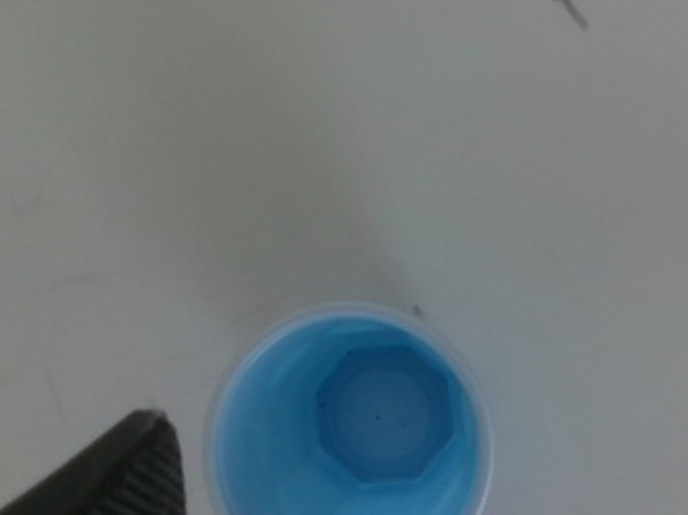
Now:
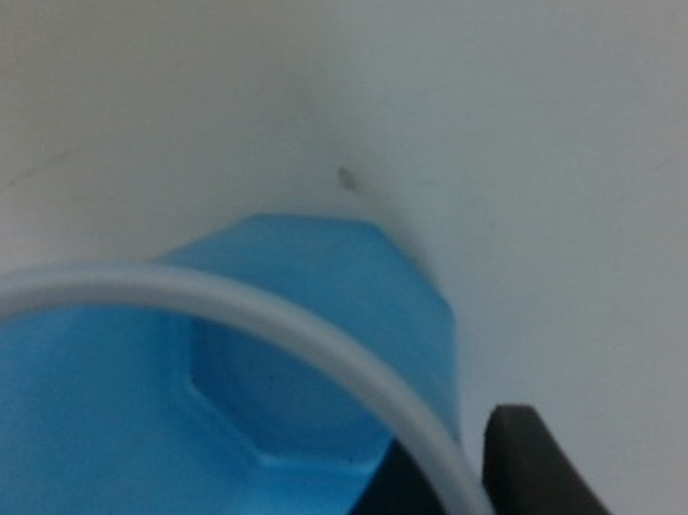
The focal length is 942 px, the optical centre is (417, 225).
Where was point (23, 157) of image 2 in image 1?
[249, 303]
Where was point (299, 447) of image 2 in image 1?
[395, 468]
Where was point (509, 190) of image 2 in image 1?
[514, 319]
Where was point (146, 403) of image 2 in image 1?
[312, 435]
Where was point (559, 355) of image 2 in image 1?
[544, 415]
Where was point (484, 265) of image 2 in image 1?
[501, 362]
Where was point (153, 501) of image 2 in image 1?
[316, 485]
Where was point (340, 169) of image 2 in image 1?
[422, 308]
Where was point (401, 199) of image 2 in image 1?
[454, 324]
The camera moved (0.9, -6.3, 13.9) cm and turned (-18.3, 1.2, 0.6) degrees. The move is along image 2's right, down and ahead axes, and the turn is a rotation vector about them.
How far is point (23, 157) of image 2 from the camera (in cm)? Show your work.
In image 1: (249, 303)
Lens distortion: small
Without the rotation = (249, 303) rotated by (18.3, -1.2, -0.6) degrees = (223, -1)
Parallax in x = 223 - 23 = 200 px
Pixels from centre = 223 - 417 = -194 px
Depth = (focal length * move right - pixels from centre * move ahead) / parallax = (942 * 0.9 - (-194) * 13.9) / 200 = (847.8 - (-2696.6)) / 200 = 3544.4 / 200 = 17.7 cm
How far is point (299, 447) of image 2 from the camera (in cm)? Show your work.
In image 1: (395, 468)
Lens distortion: small
Without the rotation = (395, 468) rotated by (18.3, -1.2, -0.6) degrees = (377, 162)
Parallax in y = 162 - 447 = -285 px
Pixels from centre = 162 - 225 = -63 px
Depth = (focal length * move down - pixels from centre * move ahead) / parallax = (942 * (-6.3) - (-63) * 13.9) / (-285) = (-5934.6 - (-875.7)) / (-285) = -5058.9 / (-285) = 17.8 cm
